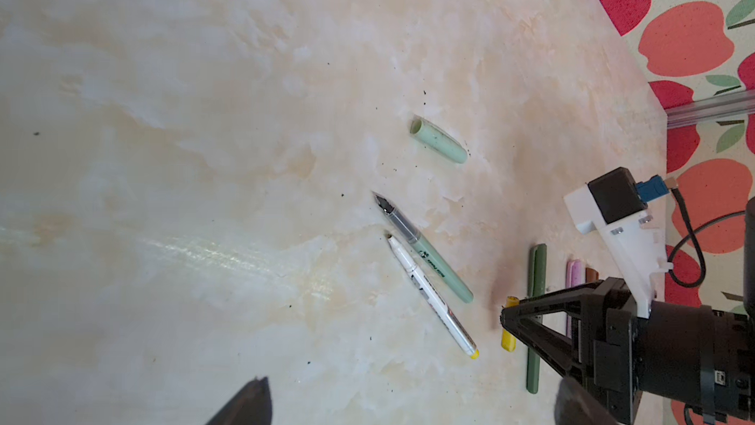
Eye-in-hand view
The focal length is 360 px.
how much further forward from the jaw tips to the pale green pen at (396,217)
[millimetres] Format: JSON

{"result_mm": 161}

